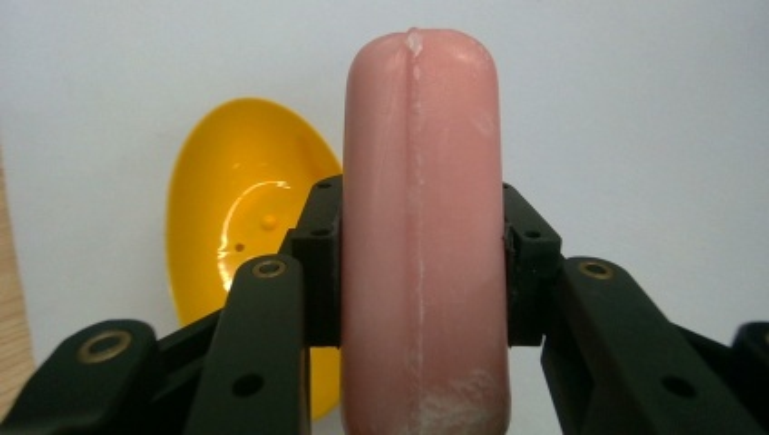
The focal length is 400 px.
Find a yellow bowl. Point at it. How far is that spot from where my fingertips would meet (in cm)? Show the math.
Where the fingertips would meet: pixel (402, 200), depth ≈ 10.8 cm
Yellow bowl: pixel (254, 158), depth ≈ 17.7 cm
Ahead = object depth - fingertip depth = 17.7 - 10.8 = 6.9 cm
Right of the fingertips ≈ -6.3 cm
Down from the fingertips ≈ -2.2 cm
Total distance = √(ahead² + right² + down²) = √(6.9² + (-6.3)² + (-2.2)²) = 9.6 cm
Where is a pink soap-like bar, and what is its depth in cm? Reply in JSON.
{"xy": [423, 249], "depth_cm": 6.1}
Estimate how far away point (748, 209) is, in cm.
25.2
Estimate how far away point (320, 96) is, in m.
0.239
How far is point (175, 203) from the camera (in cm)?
14.7
